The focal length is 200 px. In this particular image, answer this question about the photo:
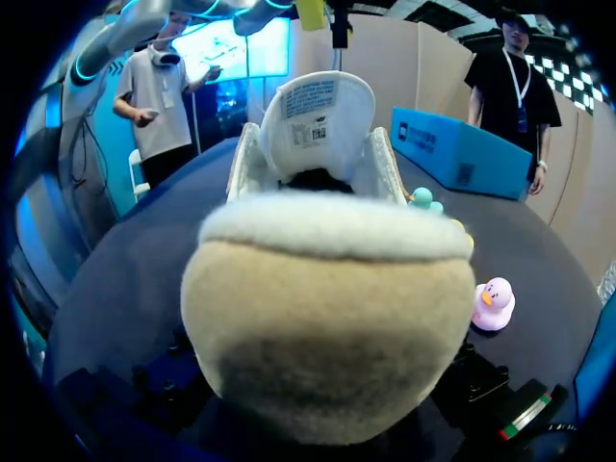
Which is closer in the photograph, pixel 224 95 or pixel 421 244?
pixel 421 244

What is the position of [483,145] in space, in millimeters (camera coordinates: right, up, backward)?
(323, 182, -277)

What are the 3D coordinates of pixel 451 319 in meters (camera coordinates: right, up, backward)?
(0.031, -0.020, -0.038)

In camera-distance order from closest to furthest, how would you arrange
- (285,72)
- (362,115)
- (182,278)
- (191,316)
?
1. (191,316)
2. (362,115)
3. (182,278)
4. (285,72)

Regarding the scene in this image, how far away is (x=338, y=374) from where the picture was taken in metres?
0.040

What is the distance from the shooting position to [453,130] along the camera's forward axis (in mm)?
286

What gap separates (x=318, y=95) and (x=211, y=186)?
31.4 cm

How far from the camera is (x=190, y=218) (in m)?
0.241

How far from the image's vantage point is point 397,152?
547mm

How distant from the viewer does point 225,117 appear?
5.316 feet

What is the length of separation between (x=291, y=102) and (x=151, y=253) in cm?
23.0

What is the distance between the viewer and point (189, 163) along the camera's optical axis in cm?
48.5

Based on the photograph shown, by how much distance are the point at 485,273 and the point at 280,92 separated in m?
0.243

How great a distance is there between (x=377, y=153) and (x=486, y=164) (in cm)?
39.0

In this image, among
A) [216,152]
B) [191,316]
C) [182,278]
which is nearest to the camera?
[191,316]

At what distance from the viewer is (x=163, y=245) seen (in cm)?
19.3

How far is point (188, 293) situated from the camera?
0.130 ft

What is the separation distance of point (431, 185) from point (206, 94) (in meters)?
1.937

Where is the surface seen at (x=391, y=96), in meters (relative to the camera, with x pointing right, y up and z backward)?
(0.604, 1.216, -1.378)

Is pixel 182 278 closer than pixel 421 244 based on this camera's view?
No

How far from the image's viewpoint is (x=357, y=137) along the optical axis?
0.367 ft

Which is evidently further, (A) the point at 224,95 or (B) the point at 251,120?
(B) the point at 251,120

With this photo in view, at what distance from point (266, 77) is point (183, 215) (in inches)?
70.41
